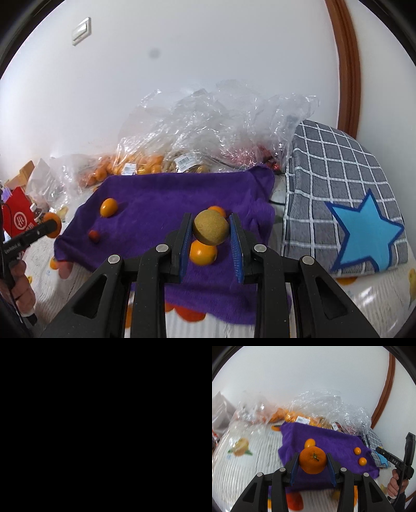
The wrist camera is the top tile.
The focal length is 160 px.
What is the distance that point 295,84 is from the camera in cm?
34.8

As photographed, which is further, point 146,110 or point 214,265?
point 146,110

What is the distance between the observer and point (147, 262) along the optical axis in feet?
0.213

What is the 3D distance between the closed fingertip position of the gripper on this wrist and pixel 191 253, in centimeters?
7.7

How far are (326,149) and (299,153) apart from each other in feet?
0.247

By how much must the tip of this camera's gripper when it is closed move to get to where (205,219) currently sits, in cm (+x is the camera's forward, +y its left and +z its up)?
(-2.1, 0.5, 0.7)

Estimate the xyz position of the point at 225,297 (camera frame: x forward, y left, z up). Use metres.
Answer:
(0.117, -0.013, -0.112)

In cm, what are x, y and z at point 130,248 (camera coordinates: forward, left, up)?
(20.9, 12.3, -11.1)

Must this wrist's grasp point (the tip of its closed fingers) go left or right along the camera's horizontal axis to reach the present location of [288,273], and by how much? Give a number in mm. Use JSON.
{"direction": "right", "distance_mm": 38}

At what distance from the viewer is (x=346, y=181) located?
207 mm

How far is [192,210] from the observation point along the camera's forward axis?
26.4 cm

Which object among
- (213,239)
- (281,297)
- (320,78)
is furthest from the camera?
(320,78)

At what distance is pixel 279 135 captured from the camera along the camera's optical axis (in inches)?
9.68

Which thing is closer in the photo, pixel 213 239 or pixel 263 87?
pixel 213 239

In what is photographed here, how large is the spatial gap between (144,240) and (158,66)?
41.3 cm

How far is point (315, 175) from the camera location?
0.228 meters

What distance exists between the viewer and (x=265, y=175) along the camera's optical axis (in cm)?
27.2

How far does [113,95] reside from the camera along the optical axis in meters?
0.377

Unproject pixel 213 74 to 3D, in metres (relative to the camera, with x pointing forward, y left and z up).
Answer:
(0.353, -0.008, 0.262)

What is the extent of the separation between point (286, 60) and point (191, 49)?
255mm

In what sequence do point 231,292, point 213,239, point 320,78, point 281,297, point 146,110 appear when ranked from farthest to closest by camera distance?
point 320,78 → point 146,110 → point 231,292 → point 213,239 → point 281,297

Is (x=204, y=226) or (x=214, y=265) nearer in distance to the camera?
(x=204, y=226)

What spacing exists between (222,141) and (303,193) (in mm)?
196

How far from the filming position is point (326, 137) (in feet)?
0.874

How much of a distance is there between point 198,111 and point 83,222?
0.350m

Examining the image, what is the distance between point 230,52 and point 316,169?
1.117 ft

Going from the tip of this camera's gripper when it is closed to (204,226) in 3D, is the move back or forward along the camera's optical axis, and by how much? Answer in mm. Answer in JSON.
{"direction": "back", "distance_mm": 24}
